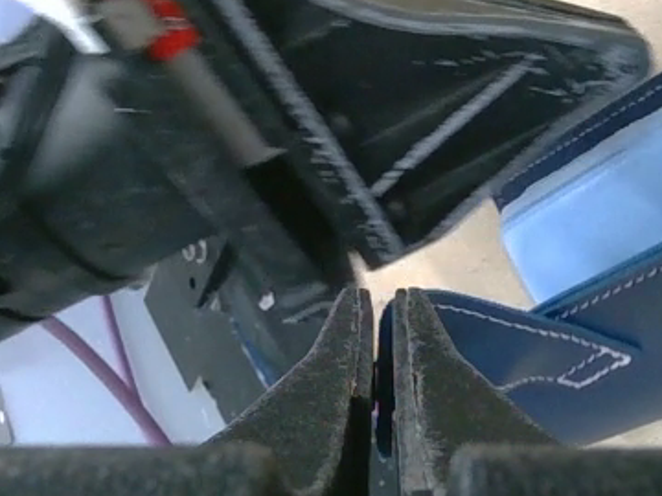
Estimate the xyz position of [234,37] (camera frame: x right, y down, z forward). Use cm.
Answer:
(-1.7, -3.8, 14.5)

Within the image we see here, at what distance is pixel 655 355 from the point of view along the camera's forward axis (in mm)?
168

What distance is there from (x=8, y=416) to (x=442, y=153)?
0.641m

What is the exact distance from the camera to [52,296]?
0.599 feet

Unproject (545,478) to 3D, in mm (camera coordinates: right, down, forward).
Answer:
(9, 10, 33)

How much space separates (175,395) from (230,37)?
343mm

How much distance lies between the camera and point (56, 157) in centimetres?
16.2

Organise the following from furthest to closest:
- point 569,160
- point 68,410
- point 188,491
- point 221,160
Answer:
1. point 68,410
2. point 569,160
3. point 221,160
4. point 188,491

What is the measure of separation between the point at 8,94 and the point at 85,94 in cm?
1.8

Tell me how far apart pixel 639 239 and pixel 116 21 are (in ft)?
0.491

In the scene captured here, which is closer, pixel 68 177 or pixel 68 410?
pixel 68 177

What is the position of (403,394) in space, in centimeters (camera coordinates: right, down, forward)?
(0.9, 1.7, 9.4)

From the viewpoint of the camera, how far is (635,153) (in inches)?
8.39

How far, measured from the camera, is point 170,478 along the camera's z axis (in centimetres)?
3.4

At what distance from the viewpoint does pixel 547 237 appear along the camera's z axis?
0.782 feet

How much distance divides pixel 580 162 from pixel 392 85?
0.276 feet

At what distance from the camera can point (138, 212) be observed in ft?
0.553

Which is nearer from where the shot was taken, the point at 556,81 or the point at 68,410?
the point at 556,81

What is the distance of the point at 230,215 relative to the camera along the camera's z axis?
0.162 meters

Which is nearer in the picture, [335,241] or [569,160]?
[335,241]

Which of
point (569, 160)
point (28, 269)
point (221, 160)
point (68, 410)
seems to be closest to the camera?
point (221, 160)

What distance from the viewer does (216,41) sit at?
14.1 cm

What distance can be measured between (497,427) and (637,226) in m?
0.149
